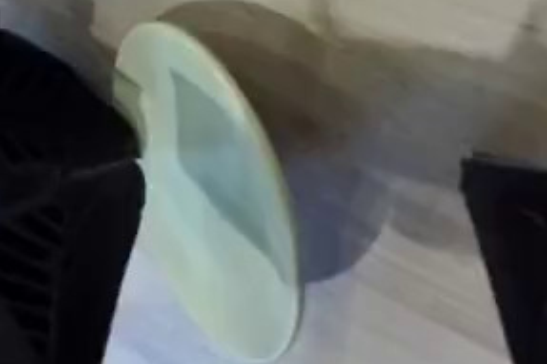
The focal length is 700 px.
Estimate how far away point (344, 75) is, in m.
0.215
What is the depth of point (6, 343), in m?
0.117
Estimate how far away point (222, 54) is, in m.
0.231
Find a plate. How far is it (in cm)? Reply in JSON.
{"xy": [223, 204], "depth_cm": 22.6}
